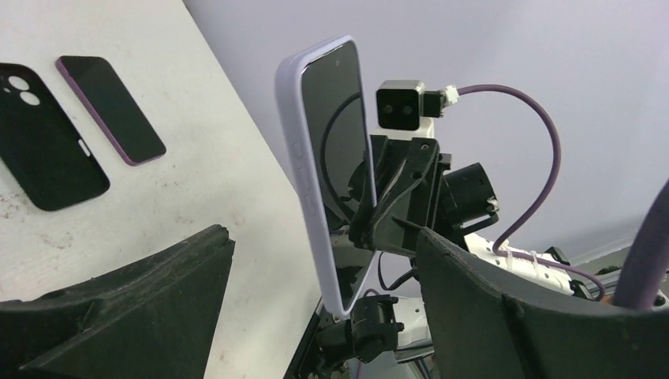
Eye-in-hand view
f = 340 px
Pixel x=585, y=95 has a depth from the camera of 70.2 centimeters.
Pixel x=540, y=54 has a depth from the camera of 69.3 centimeters.
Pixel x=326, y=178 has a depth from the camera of 16.6 centimeters.
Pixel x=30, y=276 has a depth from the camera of 28.1 centimeters.
